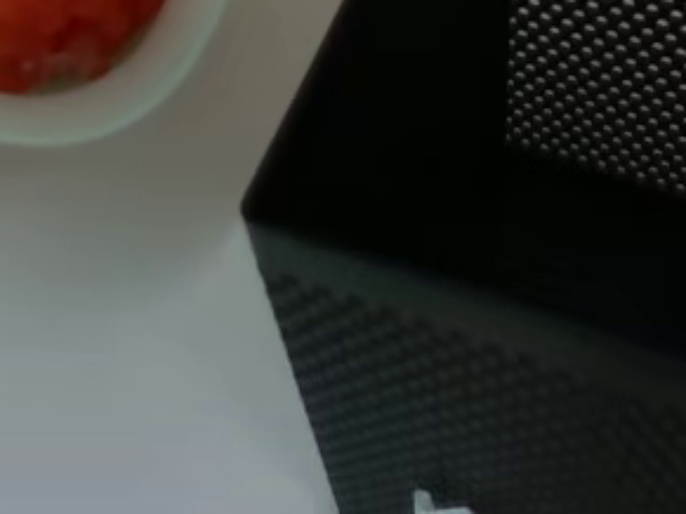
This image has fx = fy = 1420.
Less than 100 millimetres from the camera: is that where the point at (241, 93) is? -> No.
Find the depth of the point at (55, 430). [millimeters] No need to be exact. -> 230
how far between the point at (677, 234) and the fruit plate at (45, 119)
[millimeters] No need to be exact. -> 101
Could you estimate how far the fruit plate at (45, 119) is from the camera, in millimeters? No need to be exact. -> 198
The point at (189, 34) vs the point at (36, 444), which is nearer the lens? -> point at (189, 34)
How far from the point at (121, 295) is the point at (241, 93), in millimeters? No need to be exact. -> 43
